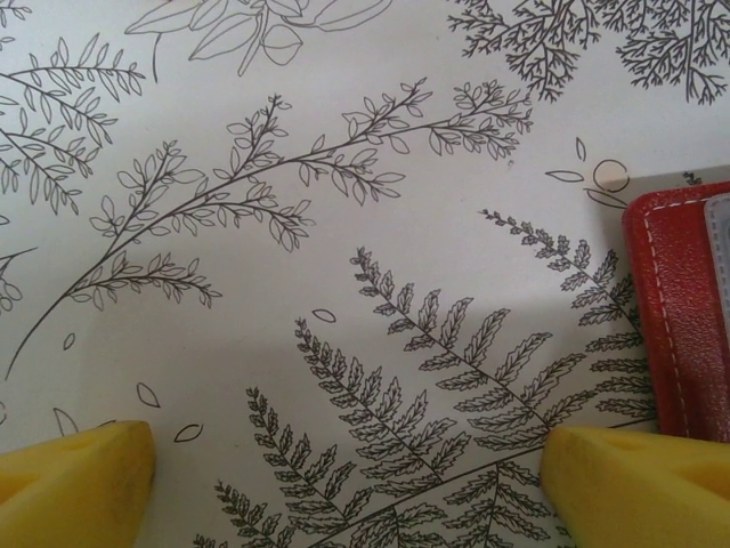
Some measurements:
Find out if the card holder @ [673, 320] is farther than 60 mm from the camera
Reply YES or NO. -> YES
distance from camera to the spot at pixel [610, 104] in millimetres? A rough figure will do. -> I'd say 96 mm.
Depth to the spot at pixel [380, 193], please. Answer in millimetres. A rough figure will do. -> Its depth is about 97 mm.
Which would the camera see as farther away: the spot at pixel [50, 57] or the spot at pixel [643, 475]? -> It's the spot at pixel [50, 57].
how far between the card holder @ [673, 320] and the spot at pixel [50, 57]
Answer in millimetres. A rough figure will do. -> Straight line: 149 mm.
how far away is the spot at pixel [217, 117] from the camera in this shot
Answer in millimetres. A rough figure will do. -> The camera is 101 mm from the spot at pixel [217, 117].
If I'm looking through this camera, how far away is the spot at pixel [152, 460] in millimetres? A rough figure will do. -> It's roughly 90 mm from the lens.
